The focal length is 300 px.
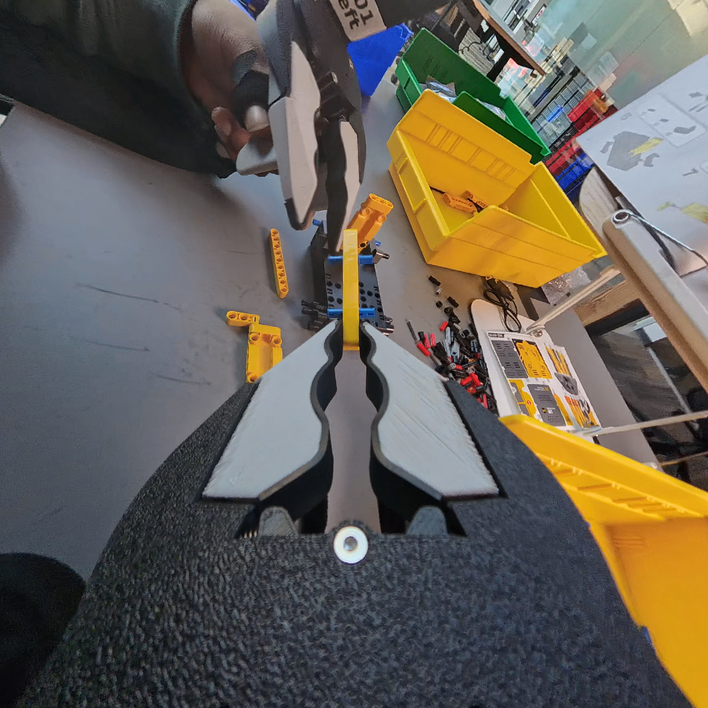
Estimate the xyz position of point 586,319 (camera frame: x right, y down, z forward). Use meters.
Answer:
(1.760, -0.264, 2.252)

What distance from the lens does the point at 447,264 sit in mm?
390

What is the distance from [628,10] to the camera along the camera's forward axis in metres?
3.480

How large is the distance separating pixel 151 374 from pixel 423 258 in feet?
1.074

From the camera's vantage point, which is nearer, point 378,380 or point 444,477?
point 444,477

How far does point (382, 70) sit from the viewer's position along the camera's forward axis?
1.662ft

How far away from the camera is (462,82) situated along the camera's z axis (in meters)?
0.640

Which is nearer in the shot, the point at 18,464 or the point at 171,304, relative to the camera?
the point at 18,464

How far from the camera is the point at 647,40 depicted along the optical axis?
3.342 meters

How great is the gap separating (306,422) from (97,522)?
0.454ft

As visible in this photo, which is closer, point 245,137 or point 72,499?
point 72,499

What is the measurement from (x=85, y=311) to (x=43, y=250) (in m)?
0.047

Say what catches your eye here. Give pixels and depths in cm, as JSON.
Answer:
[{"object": "long yellow beam", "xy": [278, 262], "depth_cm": 25.7}, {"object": "black plate", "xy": [368, 289], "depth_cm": 27.1}, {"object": "instruction booklet", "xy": [536, 375], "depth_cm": 36.4}, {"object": "bracket", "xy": [260, 344], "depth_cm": 21.8}]

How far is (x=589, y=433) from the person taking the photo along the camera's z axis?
0.344 meters

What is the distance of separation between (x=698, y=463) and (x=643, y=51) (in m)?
4.477

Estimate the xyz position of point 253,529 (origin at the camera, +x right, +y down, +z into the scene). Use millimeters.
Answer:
(-20, 36, 60)

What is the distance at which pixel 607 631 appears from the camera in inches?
1.79

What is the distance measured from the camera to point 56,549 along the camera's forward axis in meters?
0.131
